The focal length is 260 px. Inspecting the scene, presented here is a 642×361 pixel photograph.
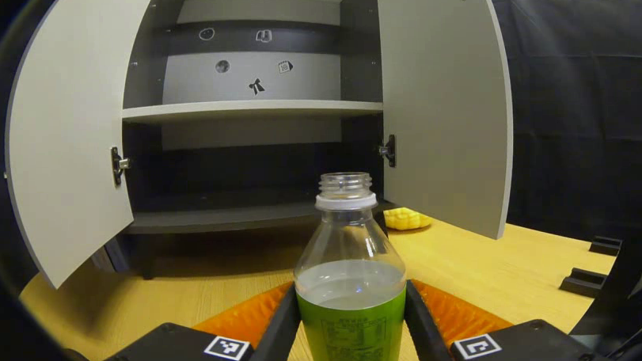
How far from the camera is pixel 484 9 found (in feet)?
0.598

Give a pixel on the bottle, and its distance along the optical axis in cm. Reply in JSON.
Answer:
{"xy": [351, 288], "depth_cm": 11.0}

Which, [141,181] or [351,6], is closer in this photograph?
[141,181]

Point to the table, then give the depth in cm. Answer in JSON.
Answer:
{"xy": [479, 272], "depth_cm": 35.1}

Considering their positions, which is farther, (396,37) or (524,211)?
(524,211)

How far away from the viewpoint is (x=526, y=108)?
2.809ft

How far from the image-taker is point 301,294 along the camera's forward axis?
120mm

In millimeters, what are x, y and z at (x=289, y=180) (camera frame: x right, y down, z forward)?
(-83, 2, 653)

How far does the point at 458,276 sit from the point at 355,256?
1.145 feet

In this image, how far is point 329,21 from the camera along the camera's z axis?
630 millimetres

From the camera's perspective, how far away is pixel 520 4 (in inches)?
26.63

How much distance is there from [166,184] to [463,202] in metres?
0.635

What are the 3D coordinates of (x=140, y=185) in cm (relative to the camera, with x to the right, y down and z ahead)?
(-35.0, 1.7, 39.7)

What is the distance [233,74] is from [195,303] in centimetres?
59.5

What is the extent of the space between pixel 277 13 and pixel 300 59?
0.191 metres

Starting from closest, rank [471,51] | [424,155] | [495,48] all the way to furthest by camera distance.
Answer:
1. [495,48]
2. [471,51]
3. [424,155]

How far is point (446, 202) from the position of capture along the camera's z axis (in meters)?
0.307

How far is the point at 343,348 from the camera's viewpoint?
10.9cm

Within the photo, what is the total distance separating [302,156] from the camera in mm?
653
